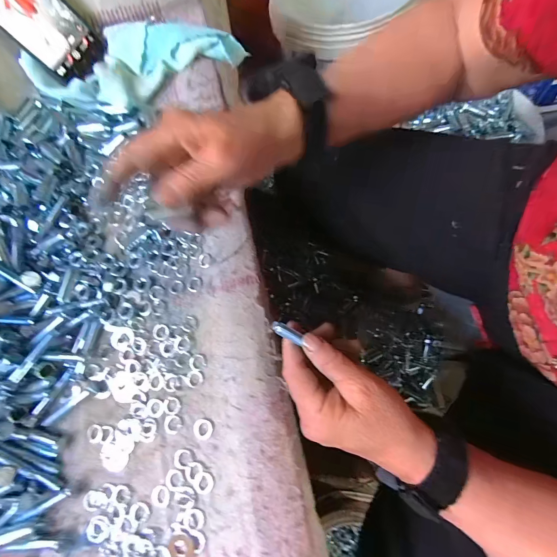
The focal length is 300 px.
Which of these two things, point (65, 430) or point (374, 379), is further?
point (65, 430)

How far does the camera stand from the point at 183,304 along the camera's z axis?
0.288 m

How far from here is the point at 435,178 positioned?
0.431 m

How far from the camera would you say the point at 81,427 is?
0.871 ft

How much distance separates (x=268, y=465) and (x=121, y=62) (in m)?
0.467

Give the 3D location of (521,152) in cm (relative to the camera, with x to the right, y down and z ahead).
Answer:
(30.0, -15.5, 37.1)

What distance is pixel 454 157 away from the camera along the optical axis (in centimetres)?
40.5

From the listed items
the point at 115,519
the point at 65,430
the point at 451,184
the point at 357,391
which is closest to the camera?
the point at 357,391

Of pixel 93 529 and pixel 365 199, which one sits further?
pixel 365 199

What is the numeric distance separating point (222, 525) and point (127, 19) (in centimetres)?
54.9

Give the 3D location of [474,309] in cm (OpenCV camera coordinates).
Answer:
(26.7, 4.2, 41.0)

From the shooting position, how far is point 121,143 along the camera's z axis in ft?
1.100

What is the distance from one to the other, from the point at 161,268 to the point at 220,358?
0.362ft

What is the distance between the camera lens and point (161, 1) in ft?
1.230

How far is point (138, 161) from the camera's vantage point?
206 millimetres

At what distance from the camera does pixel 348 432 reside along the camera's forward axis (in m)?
0.200

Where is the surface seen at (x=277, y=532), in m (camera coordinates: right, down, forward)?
(-0.001, 0.179, 0.212)

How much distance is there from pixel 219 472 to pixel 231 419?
0.039 meters

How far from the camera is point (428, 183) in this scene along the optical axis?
438mm

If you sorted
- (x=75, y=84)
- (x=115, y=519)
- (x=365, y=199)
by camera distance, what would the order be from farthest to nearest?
(x=365, y=199) > (x=75, y=84) > (x=115, y=519)

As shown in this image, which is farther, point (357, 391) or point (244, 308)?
point (244, 308)

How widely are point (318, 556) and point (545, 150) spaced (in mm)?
480

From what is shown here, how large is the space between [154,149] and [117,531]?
29.0 centimetres
